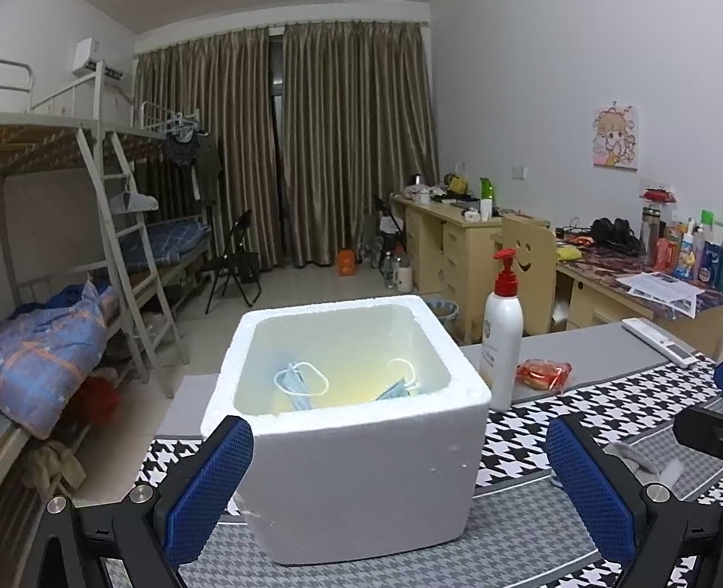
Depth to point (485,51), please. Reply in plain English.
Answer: 2.21 meters, roughly.
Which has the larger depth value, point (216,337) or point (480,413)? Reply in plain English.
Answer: Point (216,337) is the more distant one.
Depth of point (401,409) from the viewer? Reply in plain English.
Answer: That's 0.19 meters.
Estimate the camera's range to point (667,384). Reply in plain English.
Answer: Around 0.38 meters.
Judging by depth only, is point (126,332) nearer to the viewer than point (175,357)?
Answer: Yes
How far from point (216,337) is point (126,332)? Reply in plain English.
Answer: That's roughly 0.76 meters.
